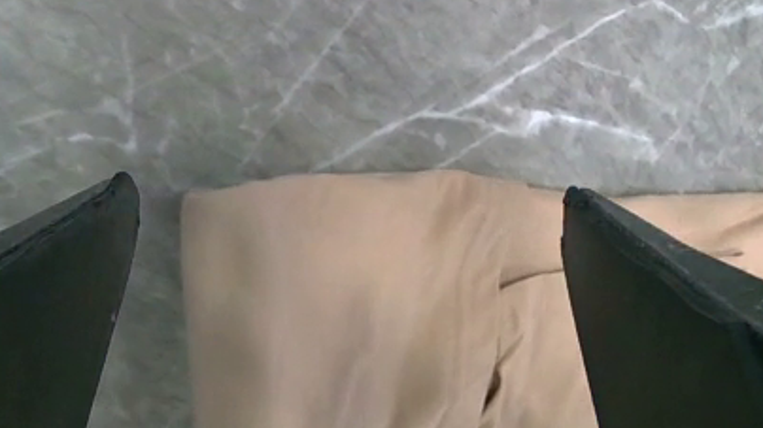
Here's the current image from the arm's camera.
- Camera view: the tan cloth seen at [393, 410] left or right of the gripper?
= right
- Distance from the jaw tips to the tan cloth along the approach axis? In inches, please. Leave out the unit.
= 1.2
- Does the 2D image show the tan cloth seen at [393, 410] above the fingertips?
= no
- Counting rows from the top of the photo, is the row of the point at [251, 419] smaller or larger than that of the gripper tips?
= larger
